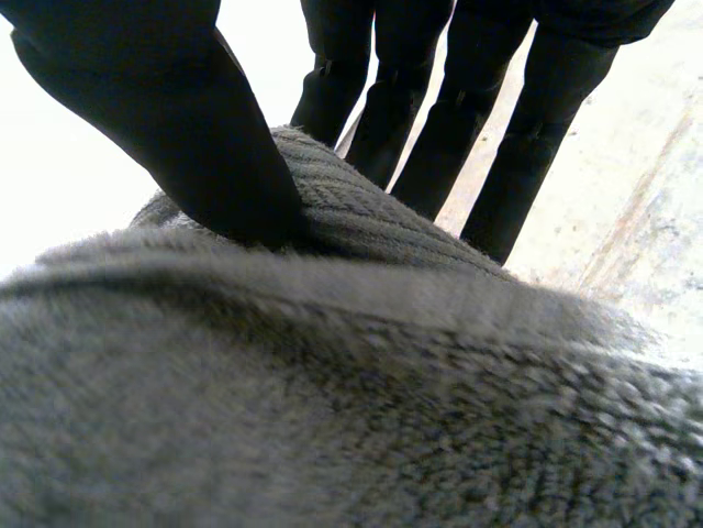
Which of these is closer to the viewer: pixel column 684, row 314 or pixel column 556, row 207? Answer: Closer: pixel column 684, row 314
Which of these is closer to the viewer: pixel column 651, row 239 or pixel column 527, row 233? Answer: Closer: pixel column 651, row 239
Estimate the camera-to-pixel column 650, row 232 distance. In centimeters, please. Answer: Looks like 57.7 cm.
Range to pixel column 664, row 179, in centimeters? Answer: 59.2 cm from the camera.
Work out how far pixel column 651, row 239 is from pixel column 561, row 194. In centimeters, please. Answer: Just about 13.7 cm.
